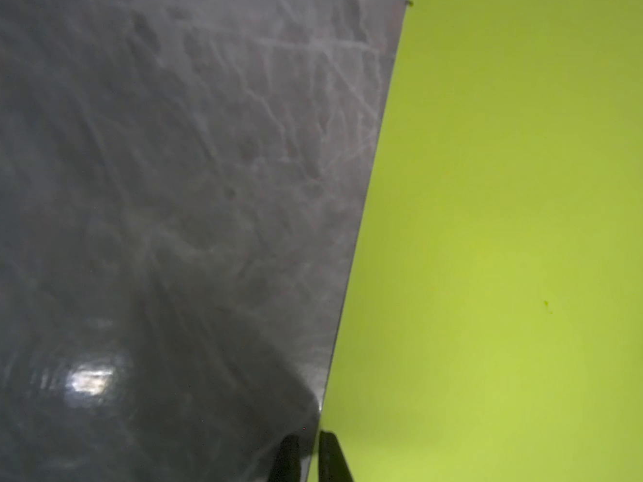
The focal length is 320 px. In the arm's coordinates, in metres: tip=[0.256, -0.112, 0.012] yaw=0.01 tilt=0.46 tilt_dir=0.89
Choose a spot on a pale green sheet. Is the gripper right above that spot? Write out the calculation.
Pale green sheet: at (583, 176)
Going straight down, the gripper lands at: (312, 442)
Error right in the image ≈ 0.093 m
Error up in the image ≈ 0.076 m
Image right, in the arm's axes = (cos(yaw), sin(yaw)) = (cos(0.01), sin(0.01)) = (1.000, 0.010)
Image up, in the arm's axes = (-sin(yaw), cos(yaw)) = (-0.010, 1.000)
Move = error right × image right + error up × image up = 0.093 × (1.000, 0.010) + 0.076 × (-0.010, 1.000) = (0.092, 0.077) m
Goal = tip + move = (0.256, -0.112) + (0.092, 0.077) = (0.348, -0.035) m
Distance to move = √(0.092² + 0.077²) = 0.120 m
Lined up (within 0.02 m)? 0.120 ≥ 0.02, so no
